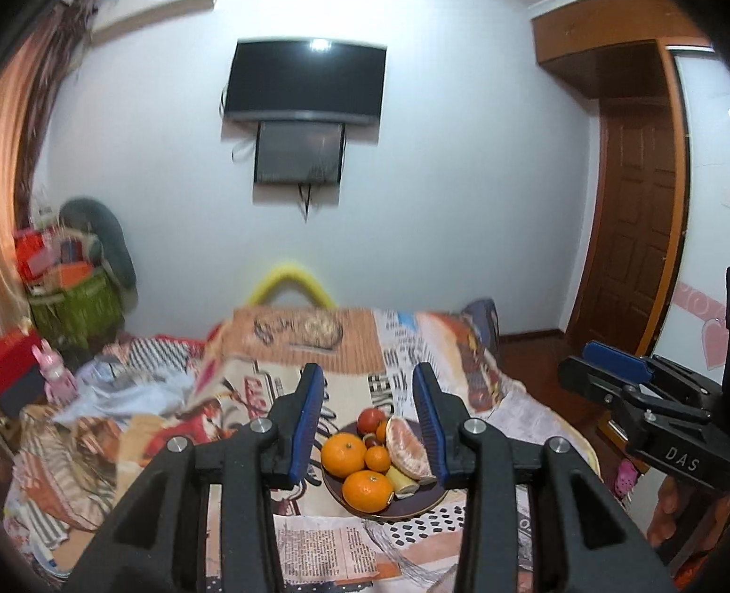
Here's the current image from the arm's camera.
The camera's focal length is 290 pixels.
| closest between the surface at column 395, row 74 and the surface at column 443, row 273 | the surface at column 395, row 74 |
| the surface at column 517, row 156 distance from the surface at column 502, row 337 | 1.2m |
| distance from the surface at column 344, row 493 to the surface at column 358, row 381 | 0.3m |
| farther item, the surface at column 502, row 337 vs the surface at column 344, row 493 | the surface at column 502, row 337 |
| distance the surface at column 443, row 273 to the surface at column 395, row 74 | 1.1m |
